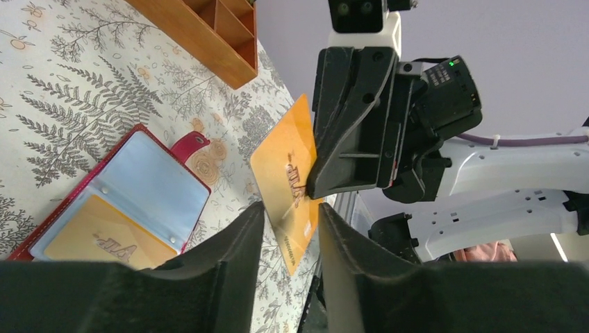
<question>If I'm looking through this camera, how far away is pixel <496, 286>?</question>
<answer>32 mm</answer>
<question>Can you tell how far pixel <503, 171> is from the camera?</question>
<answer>326 mm</answer>
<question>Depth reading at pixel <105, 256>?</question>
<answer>214 mm</answer>
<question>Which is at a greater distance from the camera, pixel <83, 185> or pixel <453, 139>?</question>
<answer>pixel <453, 139></answer>
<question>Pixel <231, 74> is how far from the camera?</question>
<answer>446 mm</answer>
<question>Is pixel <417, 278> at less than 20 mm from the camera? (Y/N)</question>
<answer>N</answer>
